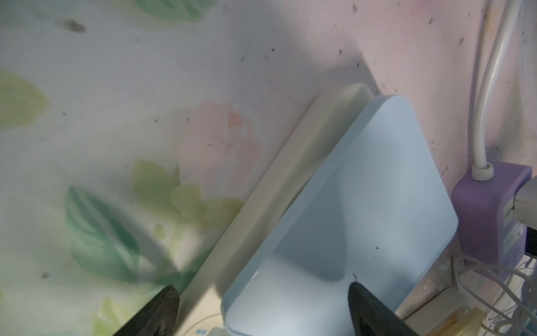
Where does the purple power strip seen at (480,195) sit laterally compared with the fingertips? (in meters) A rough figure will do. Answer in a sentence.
Laterally, the purple power strip seen at (480,195) lies away from the gripper tips by 0.20 meters right.
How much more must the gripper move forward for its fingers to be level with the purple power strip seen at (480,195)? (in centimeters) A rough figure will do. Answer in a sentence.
Measured along the approach axis, the fingertips are short of the purple power strip seen at (480,195) by 8 centimeters.
